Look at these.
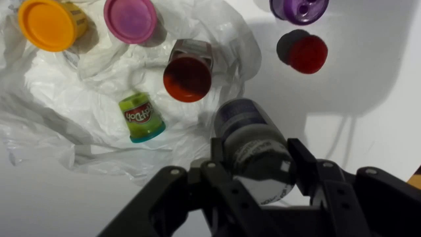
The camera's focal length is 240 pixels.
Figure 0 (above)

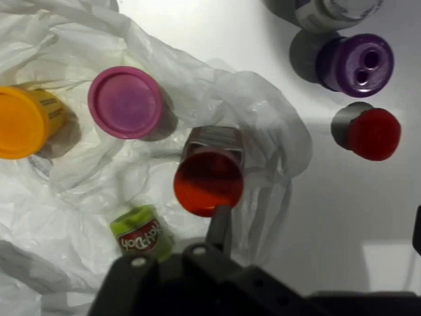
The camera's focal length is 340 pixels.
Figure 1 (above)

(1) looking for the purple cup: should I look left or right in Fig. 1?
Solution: right
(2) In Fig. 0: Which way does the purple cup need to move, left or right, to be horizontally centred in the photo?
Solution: right
